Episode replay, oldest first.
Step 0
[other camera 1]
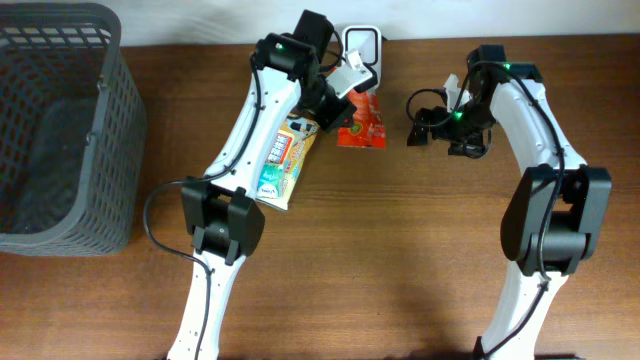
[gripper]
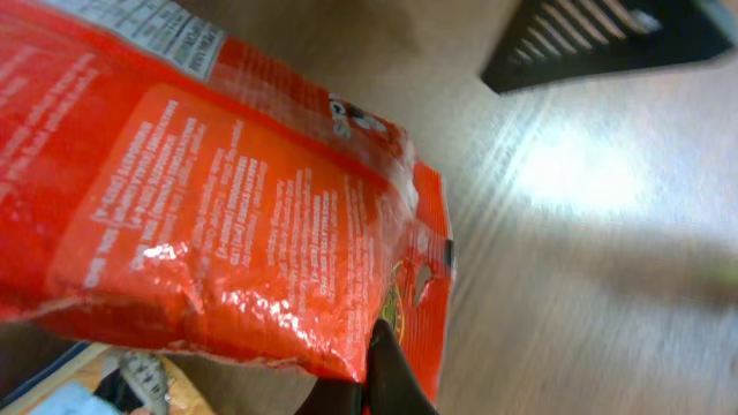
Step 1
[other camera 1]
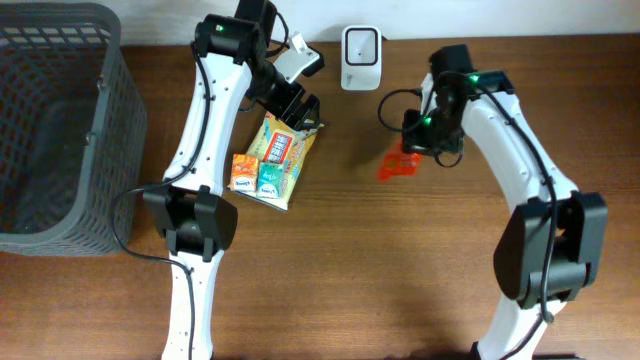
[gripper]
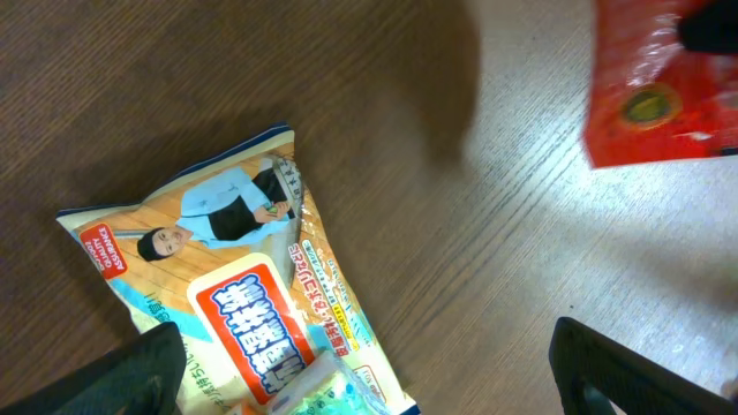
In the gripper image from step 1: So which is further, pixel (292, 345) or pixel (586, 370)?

pixel (292, 345)

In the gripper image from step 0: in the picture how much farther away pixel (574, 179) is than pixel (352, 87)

~46 mm

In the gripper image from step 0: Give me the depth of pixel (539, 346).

~273 mm

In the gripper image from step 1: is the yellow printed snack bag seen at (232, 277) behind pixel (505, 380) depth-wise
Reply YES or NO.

NO

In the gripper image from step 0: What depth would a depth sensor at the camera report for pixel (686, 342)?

~314 mm

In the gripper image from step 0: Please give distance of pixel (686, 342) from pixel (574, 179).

~176 mm

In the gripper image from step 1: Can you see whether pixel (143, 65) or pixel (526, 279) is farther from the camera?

pixel (526, 279)

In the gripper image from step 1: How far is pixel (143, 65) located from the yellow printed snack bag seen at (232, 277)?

~139 mm

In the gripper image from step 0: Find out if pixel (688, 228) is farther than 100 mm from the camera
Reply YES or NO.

YES

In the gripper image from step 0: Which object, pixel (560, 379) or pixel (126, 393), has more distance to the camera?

pixel (560, 379)

